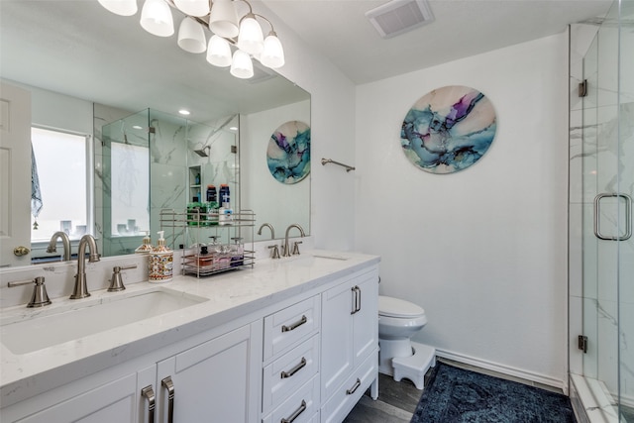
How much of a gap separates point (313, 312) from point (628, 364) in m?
1.44

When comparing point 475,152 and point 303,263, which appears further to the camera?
point 475,152

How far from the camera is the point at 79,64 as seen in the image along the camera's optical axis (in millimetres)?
982

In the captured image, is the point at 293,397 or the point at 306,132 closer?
the point at 293,397

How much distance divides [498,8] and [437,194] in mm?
1210

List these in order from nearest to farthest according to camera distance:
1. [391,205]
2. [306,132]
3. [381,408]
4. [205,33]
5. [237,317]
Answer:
[237,317], [205,33], [381,408], [306,132], [391,205]

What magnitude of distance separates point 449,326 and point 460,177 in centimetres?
114

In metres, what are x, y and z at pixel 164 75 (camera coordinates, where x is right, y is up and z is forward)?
(-0.65, 0.58, 1.24)

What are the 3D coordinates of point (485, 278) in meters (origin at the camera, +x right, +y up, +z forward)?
(1.22, -0.49, 2.09)

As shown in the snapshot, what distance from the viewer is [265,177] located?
1746mm

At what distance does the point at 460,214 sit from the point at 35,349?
2343mm

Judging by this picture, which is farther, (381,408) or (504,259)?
(504,259)

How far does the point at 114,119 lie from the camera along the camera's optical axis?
1053 mm

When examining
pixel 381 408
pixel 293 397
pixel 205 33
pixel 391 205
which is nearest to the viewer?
pixel 293 397

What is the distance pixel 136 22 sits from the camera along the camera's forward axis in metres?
1.12

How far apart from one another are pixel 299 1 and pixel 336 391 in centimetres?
207

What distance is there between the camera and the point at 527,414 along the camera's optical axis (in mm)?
1605

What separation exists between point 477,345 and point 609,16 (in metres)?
2.14

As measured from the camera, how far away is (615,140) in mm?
1420

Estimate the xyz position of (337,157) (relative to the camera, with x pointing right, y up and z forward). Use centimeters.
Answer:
(17, 45, 239)

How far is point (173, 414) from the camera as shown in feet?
2.25

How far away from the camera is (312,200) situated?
2.09 m

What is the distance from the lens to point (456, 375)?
77.9 inches
